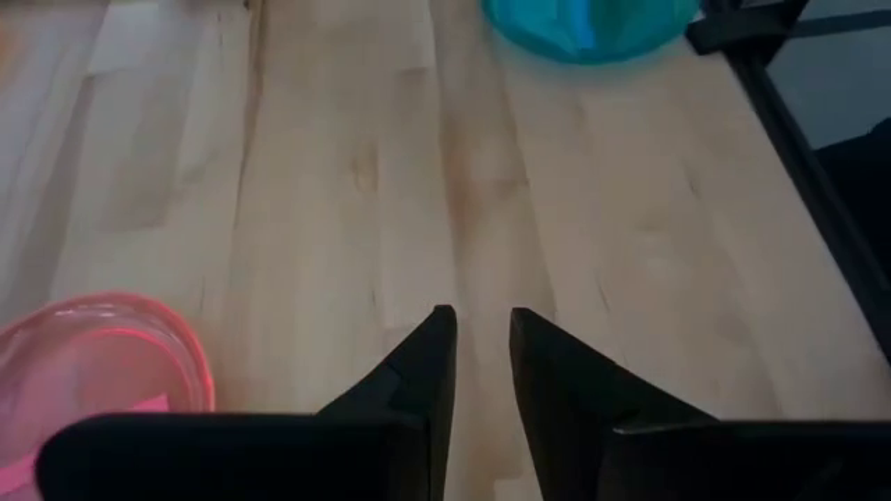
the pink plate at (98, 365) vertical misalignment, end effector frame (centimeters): 9 down
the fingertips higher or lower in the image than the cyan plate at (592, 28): lower
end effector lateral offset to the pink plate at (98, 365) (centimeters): 20 to the left
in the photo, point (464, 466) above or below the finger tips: below
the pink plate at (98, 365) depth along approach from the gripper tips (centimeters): 11
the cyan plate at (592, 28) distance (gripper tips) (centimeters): 31
